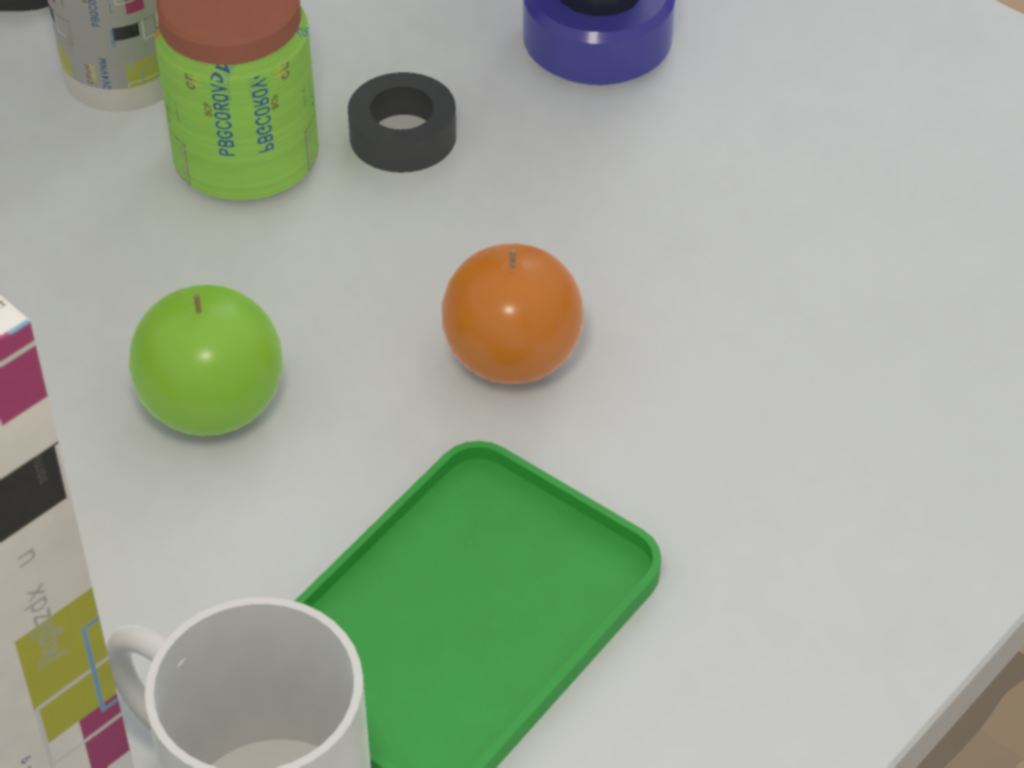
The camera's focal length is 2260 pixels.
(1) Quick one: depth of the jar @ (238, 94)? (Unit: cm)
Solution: 105.0 centimeters.
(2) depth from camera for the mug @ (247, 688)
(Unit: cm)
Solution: 86.9 centimeters.
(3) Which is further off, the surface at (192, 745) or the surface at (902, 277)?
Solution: The surface at (902, 277).
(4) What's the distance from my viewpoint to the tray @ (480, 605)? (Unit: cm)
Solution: 94.3 centimeters.
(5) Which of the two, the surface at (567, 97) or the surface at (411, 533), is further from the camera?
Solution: The surface at (567, 97).
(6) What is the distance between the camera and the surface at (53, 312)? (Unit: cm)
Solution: 105.8 centimeters.
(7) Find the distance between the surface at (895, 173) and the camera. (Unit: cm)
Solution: 112.2 centimeters.
